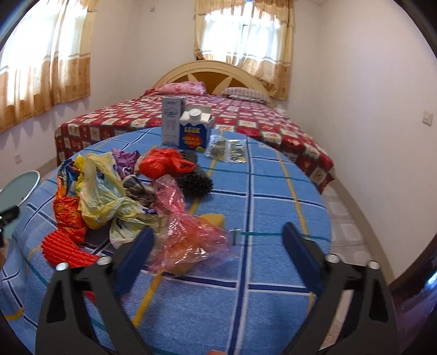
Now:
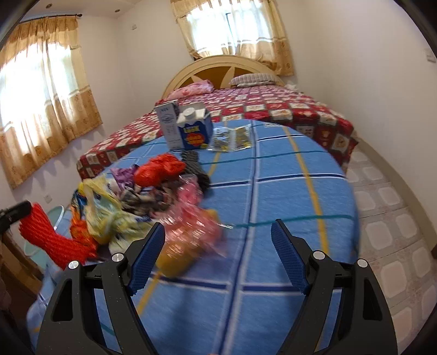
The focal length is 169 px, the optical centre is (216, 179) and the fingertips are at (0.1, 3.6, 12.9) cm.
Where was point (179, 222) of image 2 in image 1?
[188, 222]
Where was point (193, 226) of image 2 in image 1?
[202, 227]
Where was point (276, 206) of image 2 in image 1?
[270, 221]
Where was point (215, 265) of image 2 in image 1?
[222, 266]
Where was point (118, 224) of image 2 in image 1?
[124, 212]
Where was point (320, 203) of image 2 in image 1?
[307, 225]
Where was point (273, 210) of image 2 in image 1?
[268, 224]
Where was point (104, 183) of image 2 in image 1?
[109, 163]
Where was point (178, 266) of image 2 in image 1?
[186, 264]
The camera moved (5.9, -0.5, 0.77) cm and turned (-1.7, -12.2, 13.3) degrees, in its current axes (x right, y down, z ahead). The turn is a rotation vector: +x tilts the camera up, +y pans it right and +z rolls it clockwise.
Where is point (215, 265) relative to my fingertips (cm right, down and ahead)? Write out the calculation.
Same point in image 1: (222, 266)
Lens distortion: small
With the camera's turn undone = (222, 266) rotated by (1.7, 12.2, -13.3) degrees = (278, 255)
Shift in x = 278 − 215 = 63 px
Pixels from centre = 278 − 216 = 62 px
Depth = (focal length × move right − pixels from centre × move ahead) / shift = (169 × 5.9 − 62 × 0.77) / 63 = (997.1 − 47.74) / 63 = 949.36 / 63 = 15.1 cm
Right of the camera ≈ -0.1 cm
Down from the camera ≈ 8.5 cm
Offset = (right, down, depth) − fingertips = (-0.1, 8.5, 15.1) − (0.1, 3.6, 12.9) = (-0.2, 4.9, 2.2) cm
Between the fingers? no
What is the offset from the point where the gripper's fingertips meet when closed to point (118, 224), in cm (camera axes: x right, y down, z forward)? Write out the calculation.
Same point in image 1: (124, 212)
Lens distortion: too large to triangulate
Estimated depth ≈ 16.0 cm
Right of the camera ≈ -10.8 cm
Down from the camera ≈ 5.0 cm
Offset = (right, down, depth) − fingertips = (-10.8, 5.0, 16.0) − (0.1, 3.6, 12.9) = (-10.9, 1.4, 3.1) cm
Between the fingers? no
